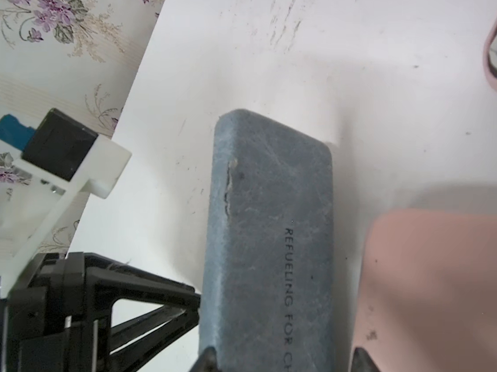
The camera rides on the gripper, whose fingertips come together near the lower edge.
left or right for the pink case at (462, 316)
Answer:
Right.
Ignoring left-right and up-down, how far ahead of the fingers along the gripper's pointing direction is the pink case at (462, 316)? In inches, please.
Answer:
0.5 inches ahead.
